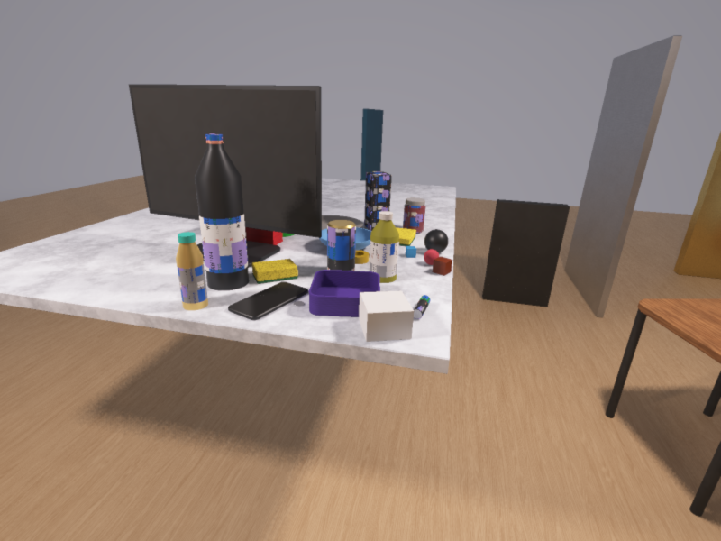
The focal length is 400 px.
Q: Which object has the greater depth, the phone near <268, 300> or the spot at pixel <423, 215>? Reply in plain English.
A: The spot at pixel <423, 215>, by depth.
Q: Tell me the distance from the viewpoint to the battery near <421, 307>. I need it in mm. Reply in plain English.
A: It's roughly 760 mm from the lens.
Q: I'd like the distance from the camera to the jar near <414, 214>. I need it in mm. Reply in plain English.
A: 1269 mm or so.
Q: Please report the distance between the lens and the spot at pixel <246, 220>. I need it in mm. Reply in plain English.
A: Roughly 1016 mm from the viewpoint.
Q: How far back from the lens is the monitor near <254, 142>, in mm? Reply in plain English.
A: 934 mm.
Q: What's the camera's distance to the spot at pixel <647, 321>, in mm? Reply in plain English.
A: Depth: 2170 mm.
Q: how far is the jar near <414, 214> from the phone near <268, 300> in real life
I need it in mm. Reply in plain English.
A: 637 mm or so.
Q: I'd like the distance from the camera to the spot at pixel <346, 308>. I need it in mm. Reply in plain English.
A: Roughly 751 mm from the viewpoint.
